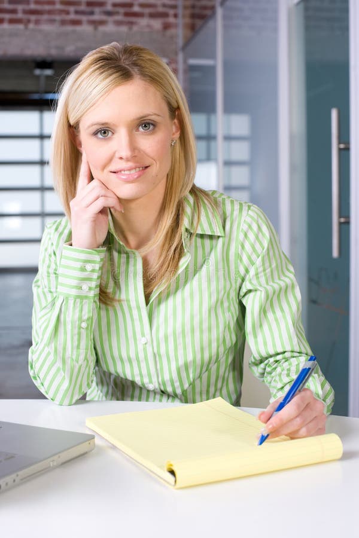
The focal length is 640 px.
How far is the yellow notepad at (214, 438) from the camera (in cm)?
88.9
